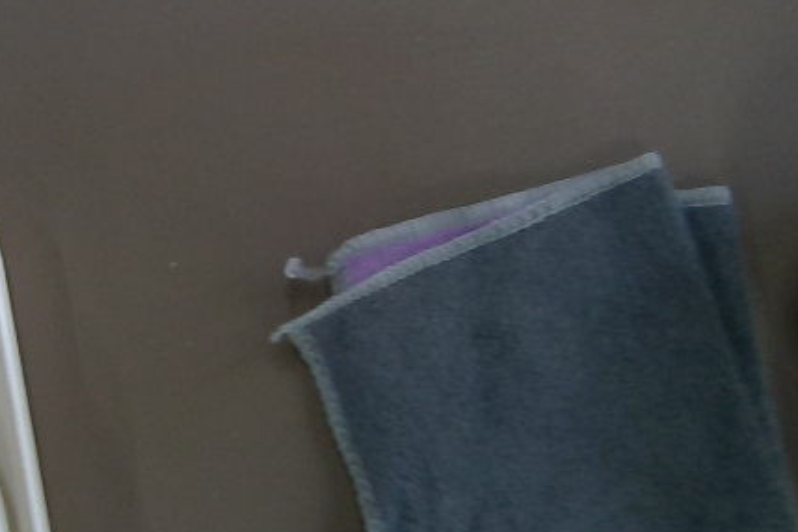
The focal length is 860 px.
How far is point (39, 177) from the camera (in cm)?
32.0
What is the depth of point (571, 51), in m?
0.309
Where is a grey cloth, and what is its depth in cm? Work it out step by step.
Location: (532, 361)
Opposite edges: (337, 443), (753, 353)
Size in pixels = √((753 - 337)² + (443 - 353)²) = 426 px
Physical size ≈ 14.0 cm
Depth = focal length · physical size / size in pixels = 860 · 14.0 / 426 = 28.3 cm
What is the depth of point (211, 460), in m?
0.299
